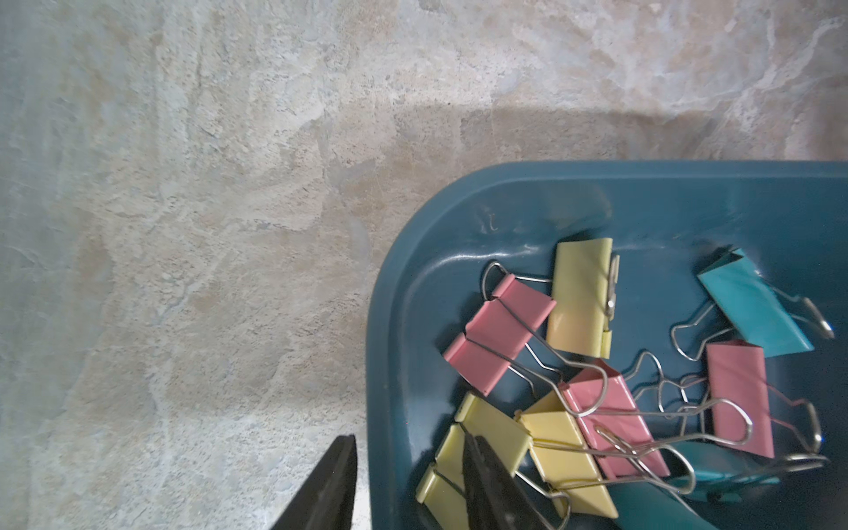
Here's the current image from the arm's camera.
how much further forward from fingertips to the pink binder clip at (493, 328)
about 4.6cm
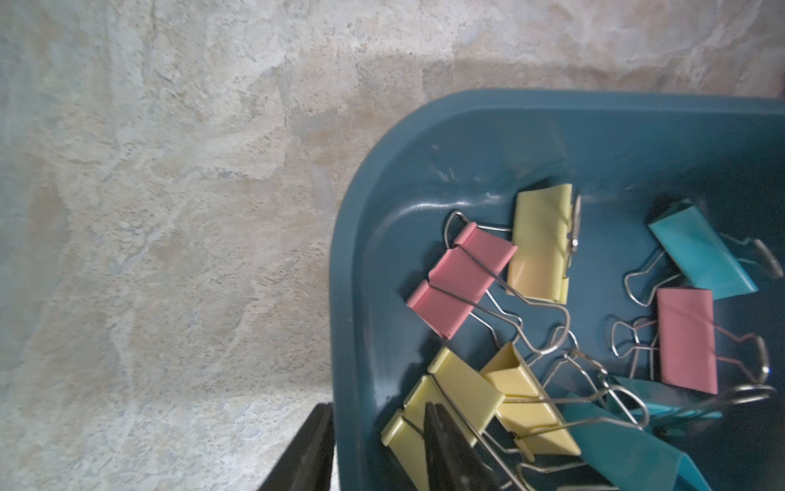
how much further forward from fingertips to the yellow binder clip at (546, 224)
about 5.5cm
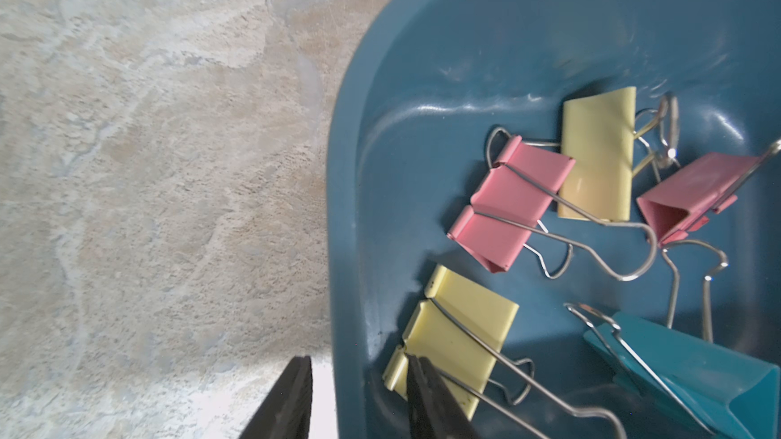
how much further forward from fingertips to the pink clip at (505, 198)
about 4.6cm
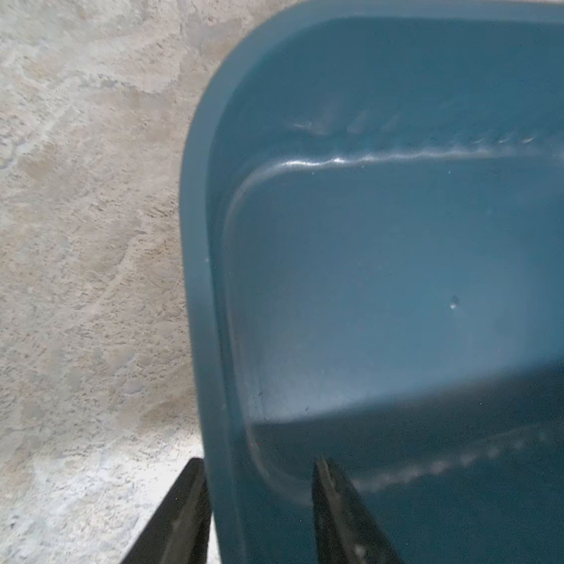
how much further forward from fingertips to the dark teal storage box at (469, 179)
about 8.7cm
